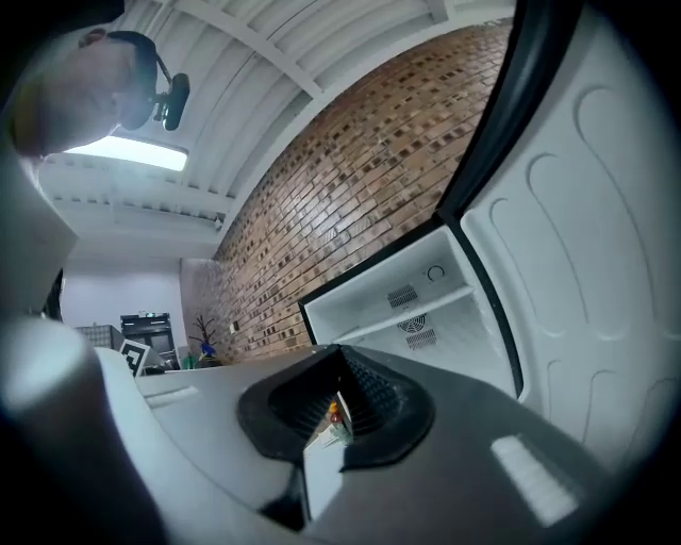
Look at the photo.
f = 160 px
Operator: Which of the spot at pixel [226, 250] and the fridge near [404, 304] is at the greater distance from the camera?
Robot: spot at pixel [226, 250]
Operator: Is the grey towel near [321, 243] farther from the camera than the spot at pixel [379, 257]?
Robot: Not found
